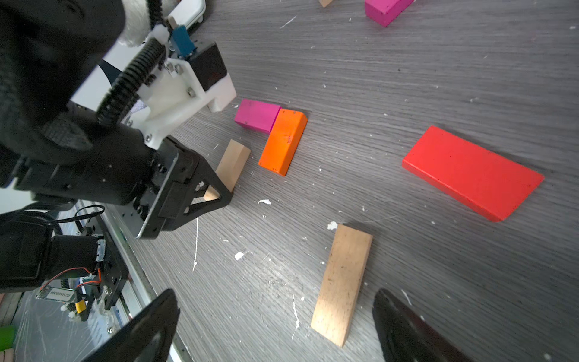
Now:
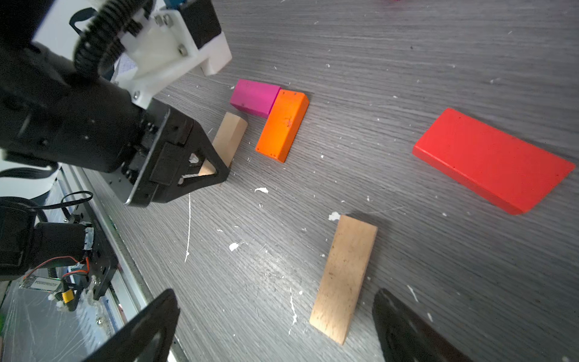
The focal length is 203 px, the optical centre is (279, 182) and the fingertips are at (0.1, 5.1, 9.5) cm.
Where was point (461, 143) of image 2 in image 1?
[444, 157]
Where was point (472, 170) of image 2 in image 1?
[455, 182]
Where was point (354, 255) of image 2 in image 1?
[351, 262]
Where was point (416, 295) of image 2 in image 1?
[410, 299]
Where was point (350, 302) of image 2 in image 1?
[349, 306]
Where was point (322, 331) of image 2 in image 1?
[323, 335]
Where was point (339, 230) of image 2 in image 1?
[337, 238]
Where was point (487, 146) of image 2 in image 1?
[467, 160]
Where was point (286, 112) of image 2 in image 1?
[286, 129]
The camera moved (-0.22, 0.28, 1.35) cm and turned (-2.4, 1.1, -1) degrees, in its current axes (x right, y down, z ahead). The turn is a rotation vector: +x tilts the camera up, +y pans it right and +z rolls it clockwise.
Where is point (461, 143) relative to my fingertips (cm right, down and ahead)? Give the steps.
Same point in image 1: (444, 157)
Lens distortion: small
With the camera's turn undone = (444, 157) rotated by (2.4, -1.1, 1) degrees = (439, 152)
Disparity in x = 439 - 461 = -22 px
Pixels from centre = 439 - 279 = 160 px
Depth = (focal length * move right - pixels from centre * move ahead) / disparity = (203 * (-0.22) - 160 * 1.35) / (-22) = (-44.66 - 216) / (-22) = -260.66 / (-22) = 11.8 cm
Right of the camera = (x - centre x) * depth / focal length = (461 - 279) * 11.8 / 203 = 10.6 cm
Down from the camera = (y - centre y) * depth / focal length = (143 - 182) * 11.8 / 203 = -2.3 cm
From the fingertips = (right, down, depth) - fingertips = (10.6, -2.3, 11.8) - (0.1, 5.1, 9.5) = (10.5, -7.4, 2.3) cm
Between the fingers? no
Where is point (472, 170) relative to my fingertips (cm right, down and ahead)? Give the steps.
Same point in image 1: (455, 182)
Lens distortion: small
With the camera's turn undone = (455, 182) rotated by (2.4, -1.1, 1) degrees = (448, 177)
Disparity in x = 448 - 472 = -24 px
Pixels from centre = 448 - 279 = 169 px
Depth = (focal length * move right - pixels from centre * move ahead) / disparity = (203 * (-0.22) - 169 * 1.35) / (-24) = (-44.66 - 228.15) / (-24) = -272.81 / (-24) = 11.4 cm
Right of the camera = (x - centre x) * depth / focal length = (472 - 279) * 11.4 / 203 = 10.8 cm
Down from the camera = (y - centre y) * depth / focal length = (170 - 182) * 11.4 / 203 = -0.7 cm
From the fingertips = (right, down, depth) - fingertips = (10.8, -0.7, 11.4) - (0.1, 5.1, 9.5) = (10.7, -5.8, 1.9) cm
Between the fingers? no
